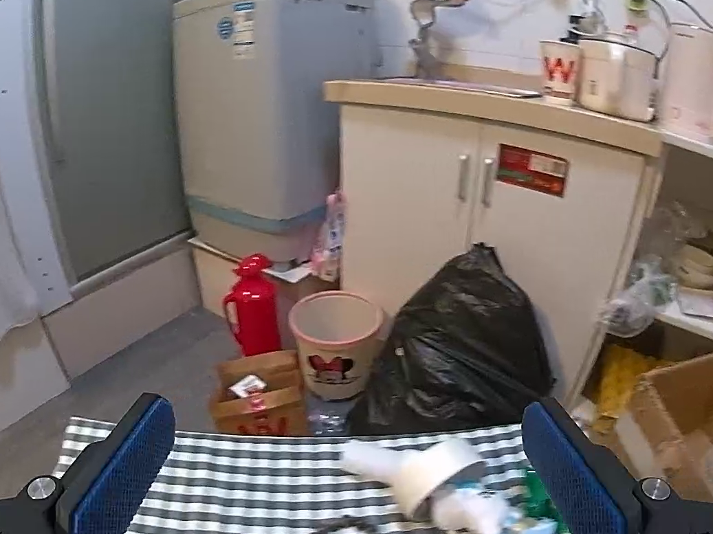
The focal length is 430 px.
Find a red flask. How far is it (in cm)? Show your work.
Location: (254, 323)
Edge pixels: (222, 308), (276, 302)
Size in the image = √((276 - 222)² + (308 - 302)²) = 54 px
True size ≈ 14.6 cm
Depth = focal length · true size / size in the image = 430 · 14.6 / 54 = 116.3 cm
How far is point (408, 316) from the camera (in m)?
0.934
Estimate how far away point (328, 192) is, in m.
1.146
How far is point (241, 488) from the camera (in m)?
0.355
